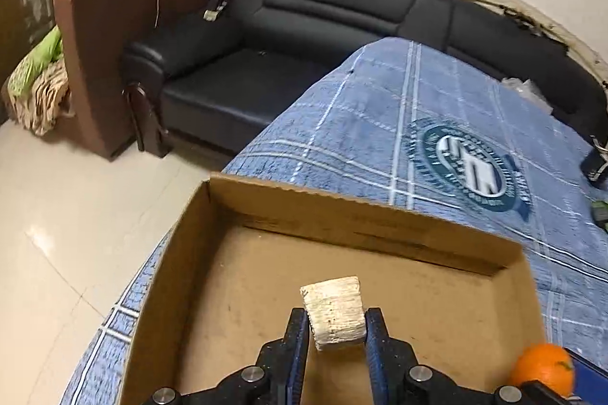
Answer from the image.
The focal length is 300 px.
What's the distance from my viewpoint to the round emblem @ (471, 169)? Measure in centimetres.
The camera is 26.9 centimetres from the round emblem @ (471, 169).
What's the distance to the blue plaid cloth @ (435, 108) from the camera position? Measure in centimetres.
The depth is 32.2 centimetres.
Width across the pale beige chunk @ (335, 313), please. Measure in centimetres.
It measures about 2.1 centimetres.
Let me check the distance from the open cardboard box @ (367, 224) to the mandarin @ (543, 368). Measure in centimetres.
11.9 centimetres or so.
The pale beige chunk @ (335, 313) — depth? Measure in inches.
4.3 inches.
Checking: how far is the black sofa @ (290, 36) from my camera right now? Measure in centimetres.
Roughly 100.9 centimetres from the viewpoint.
